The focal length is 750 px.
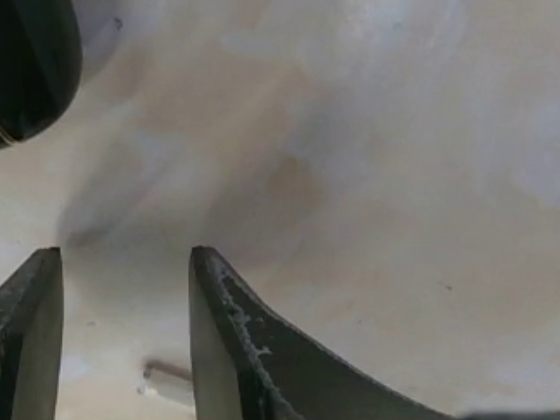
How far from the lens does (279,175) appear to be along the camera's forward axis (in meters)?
0.143

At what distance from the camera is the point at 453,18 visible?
0.128 m

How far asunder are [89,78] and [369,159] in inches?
2.09

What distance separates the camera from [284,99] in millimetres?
134

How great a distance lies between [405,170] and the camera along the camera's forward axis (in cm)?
14.3

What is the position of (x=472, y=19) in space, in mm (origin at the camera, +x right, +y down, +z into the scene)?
(31, -31, 128)

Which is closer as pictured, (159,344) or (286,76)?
(286,76)

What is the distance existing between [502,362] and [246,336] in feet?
0.289

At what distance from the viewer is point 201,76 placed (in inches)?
5.16

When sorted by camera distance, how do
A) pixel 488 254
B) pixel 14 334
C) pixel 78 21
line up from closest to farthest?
pixel 14 334 < pixel 78 21 < pixel 488 254

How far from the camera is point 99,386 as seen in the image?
0.558 ft

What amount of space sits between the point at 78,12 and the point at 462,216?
0.081 metres

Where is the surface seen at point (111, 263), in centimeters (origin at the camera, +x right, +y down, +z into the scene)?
(-3.5, 1.1, 15.2)

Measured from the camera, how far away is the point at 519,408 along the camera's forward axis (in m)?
0.177

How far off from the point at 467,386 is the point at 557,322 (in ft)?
0.077

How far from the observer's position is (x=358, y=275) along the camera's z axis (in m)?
0.156

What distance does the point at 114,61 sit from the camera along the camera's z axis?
0.128m

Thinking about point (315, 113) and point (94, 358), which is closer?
point (315, 113)

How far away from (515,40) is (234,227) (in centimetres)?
6.0

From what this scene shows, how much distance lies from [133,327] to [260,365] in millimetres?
78

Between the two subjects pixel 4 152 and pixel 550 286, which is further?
pixel 550 286

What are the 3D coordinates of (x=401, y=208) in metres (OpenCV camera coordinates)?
(0.022, -0.001, 0.148)

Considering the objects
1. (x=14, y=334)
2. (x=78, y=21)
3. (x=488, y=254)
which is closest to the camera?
(x=14, y=334)
